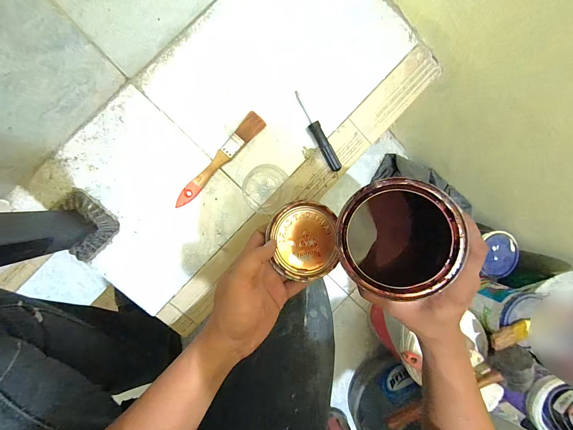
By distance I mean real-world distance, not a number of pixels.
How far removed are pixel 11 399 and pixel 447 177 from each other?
2.709ft

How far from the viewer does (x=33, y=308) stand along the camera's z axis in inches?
11.71

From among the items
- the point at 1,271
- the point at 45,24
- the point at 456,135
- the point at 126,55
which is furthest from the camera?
the point at 1,271

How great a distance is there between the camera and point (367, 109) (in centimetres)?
44.0

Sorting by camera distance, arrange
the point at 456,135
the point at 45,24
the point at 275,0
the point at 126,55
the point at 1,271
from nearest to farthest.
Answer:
the point at 45,24, the point at 126,55, the point at 275,0, the point at 456,135, the point at 1,271

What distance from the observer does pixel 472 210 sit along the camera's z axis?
676 millimetres

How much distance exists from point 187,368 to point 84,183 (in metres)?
0.290

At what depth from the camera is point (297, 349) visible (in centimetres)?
47.0

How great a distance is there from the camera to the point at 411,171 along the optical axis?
647mm

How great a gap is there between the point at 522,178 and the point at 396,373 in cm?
51.8

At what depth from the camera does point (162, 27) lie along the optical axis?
345mm

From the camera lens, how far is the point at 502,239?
0.636 metres

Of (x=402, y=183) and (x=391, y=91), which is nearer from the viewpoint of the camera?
(x=402, y=183)

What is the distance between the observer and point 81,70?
0.300m

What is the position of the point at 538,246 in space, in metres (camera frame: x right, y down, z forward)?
(0.610, 0.077, 0.654)

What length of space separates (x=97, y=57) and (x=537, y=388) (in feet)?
2.879

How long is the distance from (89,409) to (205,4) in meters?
0.526

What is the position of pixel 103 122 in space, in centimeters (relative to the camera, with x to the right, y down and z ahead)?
(-25.4, -12.9, 37.6)

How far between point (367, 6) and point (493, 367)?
0.720m

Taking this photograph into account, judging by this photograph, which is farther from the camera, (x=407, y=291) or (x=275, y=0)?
(x=275, y=0)

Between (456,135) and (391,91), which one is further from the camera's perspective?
(456,135)

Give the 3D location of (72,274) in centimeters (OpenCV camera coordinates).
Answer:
(-67.7, 18.7, 85.5)

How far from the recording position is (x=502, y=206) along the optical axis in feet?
2.114
